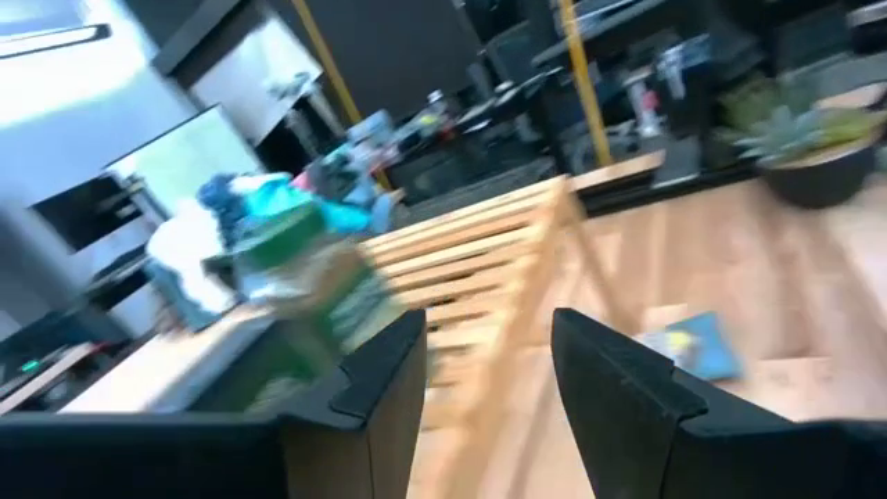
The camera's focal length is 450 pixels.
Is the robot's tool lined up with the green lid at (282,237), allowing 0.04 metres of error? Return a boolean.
False

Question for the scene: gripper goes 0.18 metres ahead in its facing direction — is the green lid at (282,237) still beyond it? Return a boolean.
False

